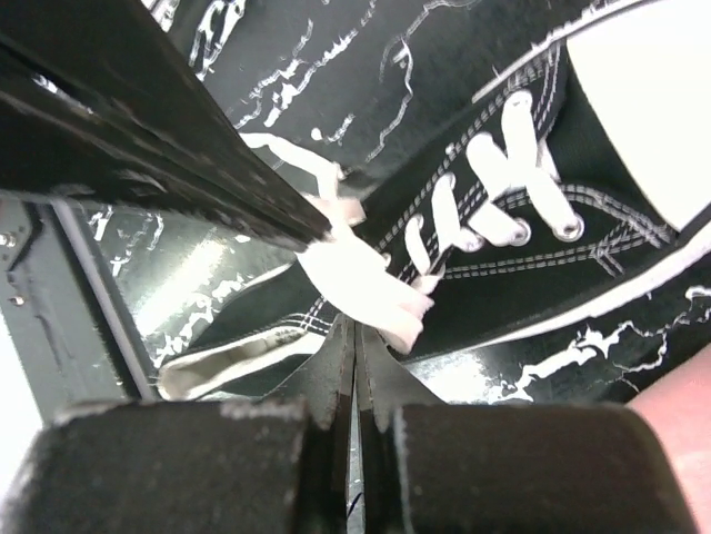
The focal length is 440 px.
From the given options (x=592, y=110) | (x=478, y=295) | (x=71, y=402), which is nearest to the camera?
(x=592, y=110)

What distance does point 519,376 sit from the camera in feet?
0.603

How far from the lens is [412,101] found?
0.202m

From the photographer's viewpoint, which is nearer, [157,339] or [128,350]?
[157,339]

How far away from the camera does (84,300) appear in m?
0.342

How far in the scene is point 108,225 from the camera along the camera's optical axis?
32.5 centimetres

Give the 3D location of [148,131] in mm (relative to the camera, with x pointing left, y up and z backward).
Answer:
(36, 24, -73)

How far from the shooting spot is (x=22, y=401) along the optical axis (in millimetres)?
394

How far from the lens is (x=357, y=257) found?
0.443 ft

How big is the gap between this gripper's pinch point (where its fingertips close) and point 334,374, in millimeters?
55

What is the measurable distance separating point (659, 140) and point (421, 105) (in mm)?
103

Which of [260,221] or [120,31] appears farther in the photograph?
[260,221]

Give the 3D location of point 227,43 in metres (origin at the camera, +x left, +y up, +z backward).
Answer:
(0.079, 0.136, -0.257)

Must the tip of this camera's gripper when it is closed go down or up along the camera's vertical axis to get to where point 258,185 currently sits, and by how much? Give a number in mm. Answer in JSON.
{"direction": "up", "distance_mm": 38}

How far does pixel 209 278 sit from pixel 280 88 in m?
0.122

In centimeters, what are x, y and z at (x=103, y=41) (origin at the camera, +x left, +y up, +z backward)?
(3.7, 3.3, -6.2)

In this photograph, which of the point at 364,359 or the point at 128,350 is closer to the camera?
the point at 364,359

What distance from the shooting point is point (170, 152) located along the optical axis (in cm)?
7.7

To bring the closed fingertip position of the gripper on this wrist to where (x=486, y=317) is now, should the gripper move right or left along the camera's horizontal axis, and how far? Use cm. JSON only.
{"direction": "right", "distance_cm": 4.9}

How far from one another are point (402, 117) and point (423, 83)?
0.017m

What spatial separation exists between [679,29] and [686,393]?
0.109 meters

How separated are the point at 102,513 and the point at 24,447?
0.489 meters

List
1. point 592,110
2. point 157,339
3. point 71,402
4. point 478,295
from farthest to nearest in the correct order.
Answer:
point 71,402, point 157,339, point 478,295, point 592,110

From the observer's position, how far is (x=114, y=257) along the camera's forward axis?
1.057ft

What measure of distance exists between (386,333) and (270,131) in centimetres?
15.7

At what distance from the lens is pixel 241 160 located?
88 mm

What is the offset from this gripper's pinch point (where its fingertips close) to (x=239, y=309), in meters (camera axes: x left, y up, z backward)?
(0.054, 0.002, -0.051)
